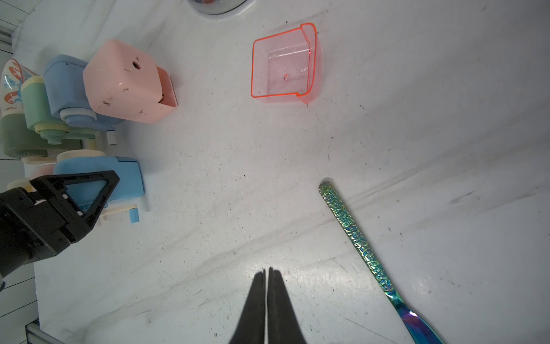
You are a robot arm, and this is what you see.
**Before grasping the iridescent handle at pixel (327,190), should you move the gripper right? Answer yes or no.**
Yes

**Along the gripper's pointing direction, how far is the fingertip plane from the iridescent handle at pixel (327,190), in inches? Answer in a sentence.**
Projected onto the approach axis, the distance from the fingertips to the iridescent handle at pixel (327,190) comes to 3.8 inches.

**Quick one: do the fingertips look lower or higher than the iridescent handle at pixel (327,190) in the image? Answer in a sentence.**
The fingertips are lower in the image.

